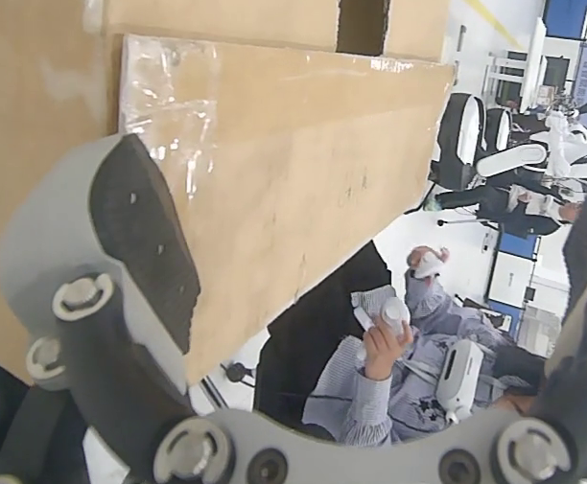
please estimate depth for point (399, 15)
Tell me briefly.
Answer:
It's 26 centimetres away.
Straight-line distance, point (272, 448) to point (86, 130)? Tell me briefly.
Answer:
Around 9 centimetres.
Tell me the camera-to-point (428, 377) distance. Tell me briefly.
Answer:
About 106 centimetres.
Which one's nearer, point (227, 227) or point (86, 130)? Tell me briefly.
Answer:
Closer: point (86, 130)
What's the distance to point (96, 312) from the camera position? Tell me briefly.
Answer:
Looks like 8 centimetres.
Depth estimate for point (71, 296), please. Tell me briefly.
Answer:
Around 9 centimetres.
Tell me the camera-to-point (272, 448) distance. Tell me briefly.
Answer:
I'd estimate 7 centimetres.
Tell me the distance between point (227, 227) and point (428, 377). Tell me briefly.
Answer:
My estimate is 100 centimetres.
